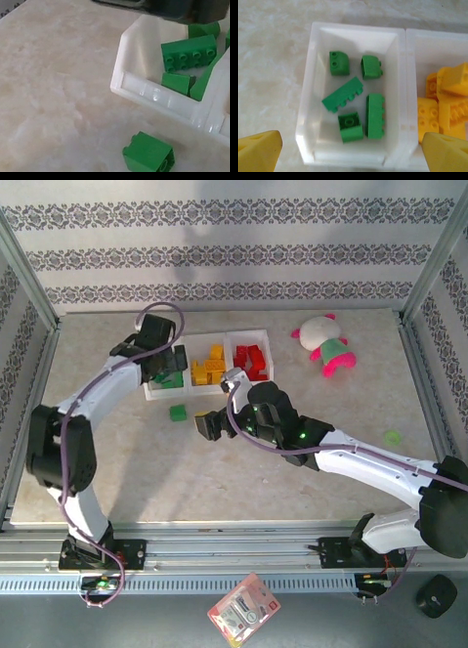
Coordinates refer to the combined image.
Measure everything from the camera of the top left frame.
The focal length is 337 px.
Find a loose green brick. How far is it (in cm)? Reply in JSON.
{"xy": [148, 157], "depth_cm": 31.9}
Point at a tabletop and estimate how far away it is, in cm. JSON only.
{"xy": [5, 119], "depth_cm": 44.0}
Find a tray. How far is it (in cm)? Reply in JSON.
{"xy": [157, 91], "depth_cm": 35.3}
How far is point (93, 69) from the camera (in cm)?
46.1
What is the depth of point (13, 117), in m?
0.44
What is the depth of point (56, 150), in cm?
39.0
